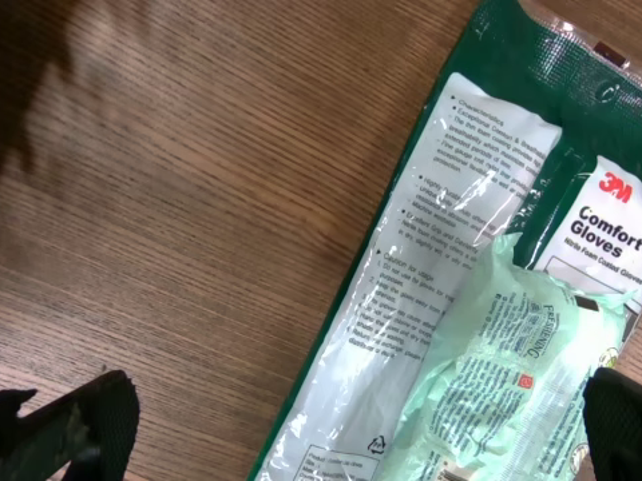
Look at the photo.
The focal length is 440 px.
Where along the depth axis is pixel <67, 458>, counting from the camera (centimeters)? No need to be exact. 7
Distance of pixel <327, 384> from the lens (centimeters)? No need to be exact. 19
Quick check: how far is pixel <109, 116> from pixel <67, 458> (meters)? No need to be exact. 0.14
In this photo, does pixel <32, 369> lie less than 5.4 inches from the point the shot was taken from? no
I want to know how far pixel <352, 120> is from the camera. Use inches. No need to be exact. 7
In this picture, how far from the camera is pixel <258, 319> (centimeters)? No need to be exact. 18
